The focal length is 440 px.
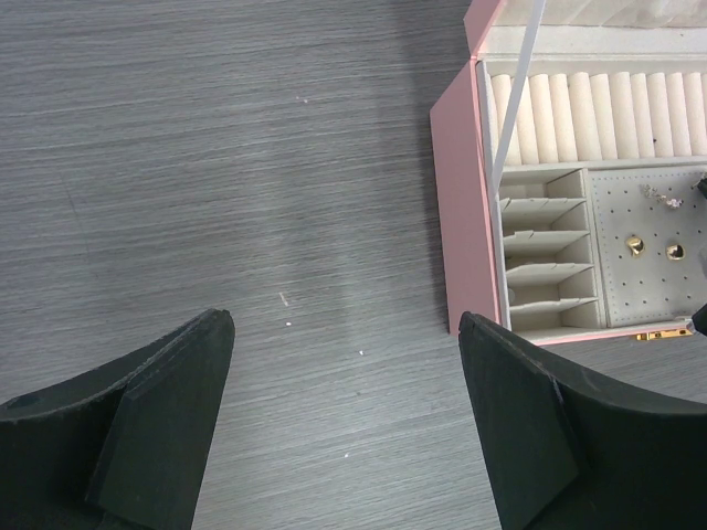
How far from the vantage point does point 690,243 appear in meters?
0.269

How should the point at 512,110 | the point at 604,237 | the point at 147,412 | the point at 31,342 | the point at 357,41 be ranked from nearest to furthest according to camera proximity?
the point at 147,412, the point at 512,110, the point at 604,237, the point at 31,342, the point at 357,41

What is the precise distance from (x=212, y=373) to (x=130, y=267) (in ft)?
0.658

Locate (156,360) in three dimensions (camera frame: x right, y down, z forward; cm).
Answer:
(-4.4, 2.1, 9.6)

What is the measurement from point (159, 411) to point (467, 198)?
0.730ft

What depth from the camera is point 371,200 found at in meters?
0.319

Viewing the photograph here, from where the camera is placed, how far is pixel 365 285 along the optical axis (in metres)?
0.315

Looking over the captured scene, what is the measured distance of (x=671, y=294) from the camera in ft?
0.861

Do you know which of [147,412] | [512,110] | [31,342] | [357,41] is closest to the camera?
[147,412]

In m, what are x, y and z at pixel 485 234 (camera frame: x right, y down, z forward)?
(0.075, -0.019, 0.248)

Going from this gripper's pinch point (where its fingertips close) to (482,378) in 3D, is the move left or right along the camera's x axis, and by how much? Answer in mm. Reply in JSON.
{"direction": "right", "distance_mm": 40}

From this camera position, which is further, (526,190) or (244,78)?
(244,78)

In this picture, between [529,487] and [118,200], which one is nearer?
[529,487]

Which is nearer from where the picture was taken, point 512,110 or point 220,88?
point 512,110

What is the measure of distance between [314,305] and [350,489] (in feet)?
0.436

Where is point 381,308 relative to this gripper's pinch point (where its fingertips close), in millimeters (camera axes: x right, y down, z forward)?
(23, 12, 166)

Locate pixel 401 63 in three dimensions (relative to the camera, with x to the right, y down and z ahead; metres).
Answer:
(0.036, -0.155, 0.328)

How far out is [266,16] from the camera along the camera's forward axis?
314 mm

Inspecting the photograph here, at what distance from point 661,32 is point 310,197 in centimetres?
24.8

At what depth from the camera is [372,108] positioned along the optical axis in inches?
12.70

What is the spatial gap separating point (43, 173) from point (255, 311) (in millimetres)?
168

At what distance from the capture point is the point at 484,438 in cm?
12.2

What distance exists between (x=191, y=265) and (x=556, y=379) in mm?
262

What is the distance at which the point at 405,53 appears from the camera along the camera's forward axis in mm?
329

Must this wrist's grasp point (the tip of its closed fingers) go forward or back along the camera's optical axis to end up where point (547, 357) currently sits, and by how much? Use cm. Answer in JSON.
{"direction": "back", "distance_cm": 4.9}

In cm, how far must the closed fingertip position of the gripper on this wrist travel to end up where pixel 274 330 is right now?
16.5

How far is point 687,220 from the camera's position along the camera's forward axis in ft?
0.888
